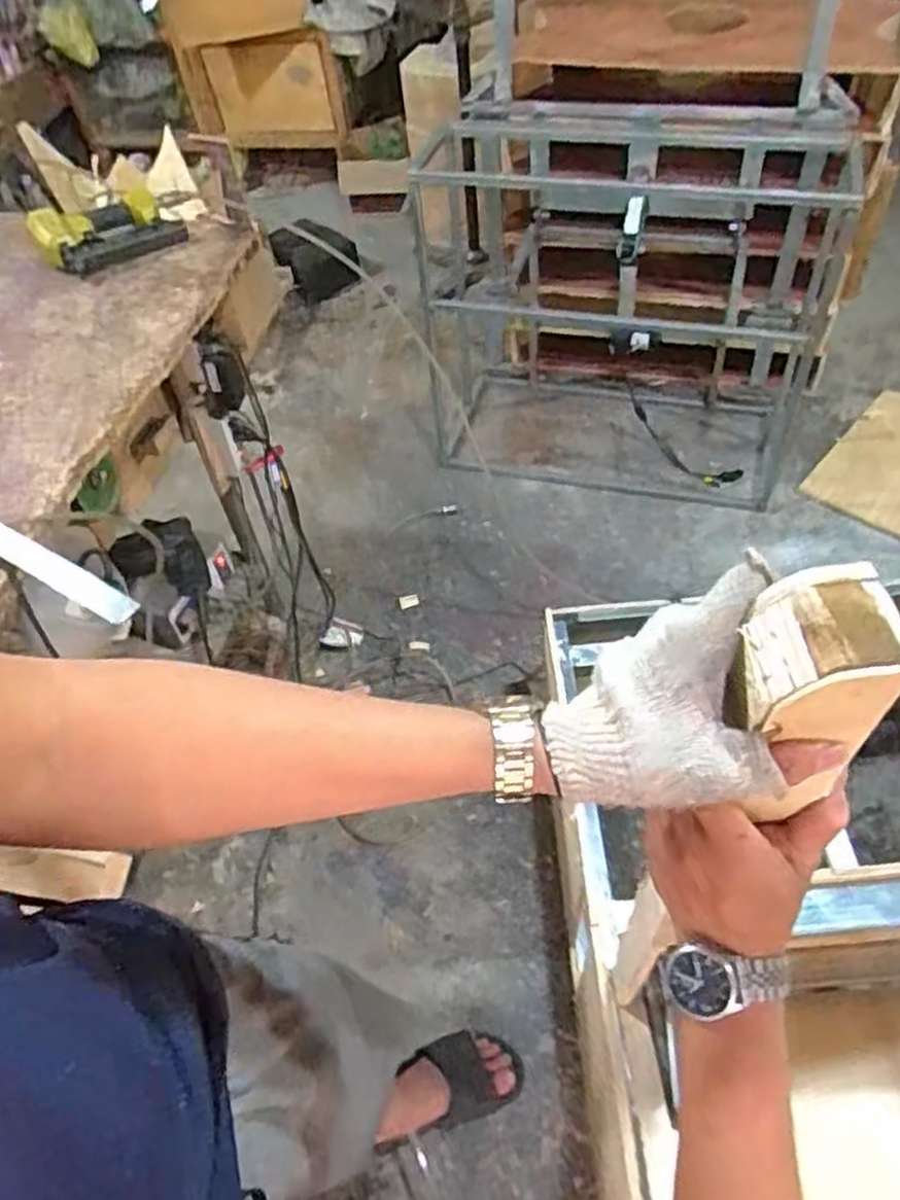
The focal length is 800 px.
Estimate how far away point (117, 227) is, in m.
1.221
